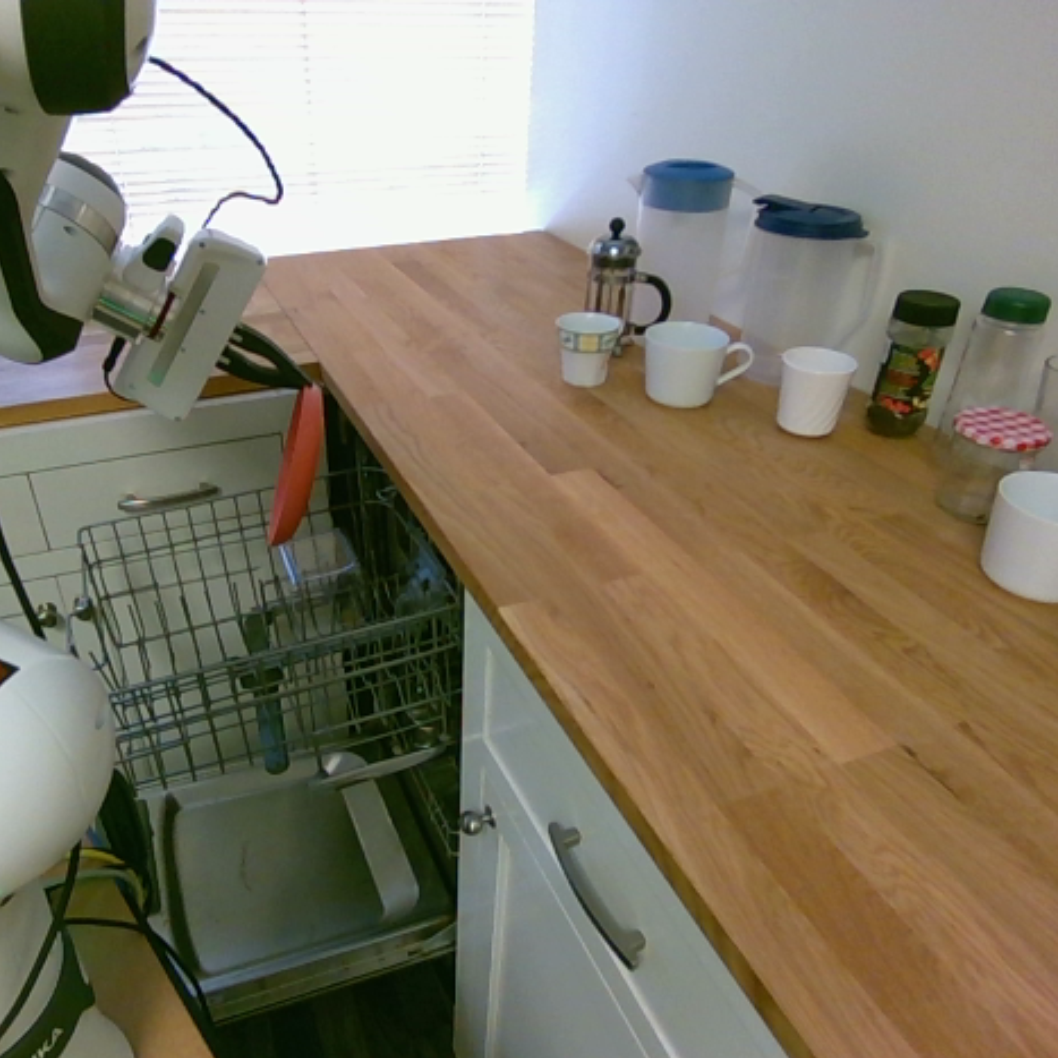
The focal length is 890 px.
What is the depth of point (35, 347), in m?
0.73
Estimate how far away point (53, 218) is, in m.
0.72
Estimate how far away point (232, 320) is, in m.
0.90
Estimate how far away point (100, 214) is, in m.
0.74
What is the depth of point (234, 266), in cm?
86.9
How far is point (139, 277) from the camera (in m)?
0.84
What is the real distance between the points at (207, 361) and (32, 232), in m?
0.23
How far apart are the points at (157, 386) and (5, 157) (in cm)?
36.7
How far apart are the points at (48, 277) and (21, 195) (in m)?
0.13
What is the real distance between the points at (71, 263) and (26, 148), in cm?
17.0
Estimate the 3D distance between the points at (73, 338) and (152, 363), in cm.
16.2
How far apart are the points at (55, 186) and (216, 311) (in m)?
0.20
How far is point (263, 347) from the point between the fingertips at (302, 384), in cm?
6.2
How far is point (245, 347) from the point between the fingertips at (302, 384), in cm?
7.5
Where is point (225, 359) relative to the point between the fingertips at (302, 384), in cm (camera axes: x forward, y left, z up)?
-4.3, 7.4, 1.8
